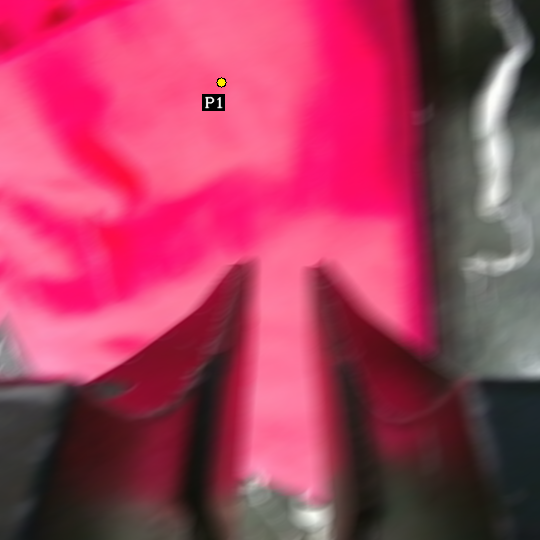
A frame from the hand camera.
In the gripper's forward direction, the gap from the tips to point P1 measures 5 cm.
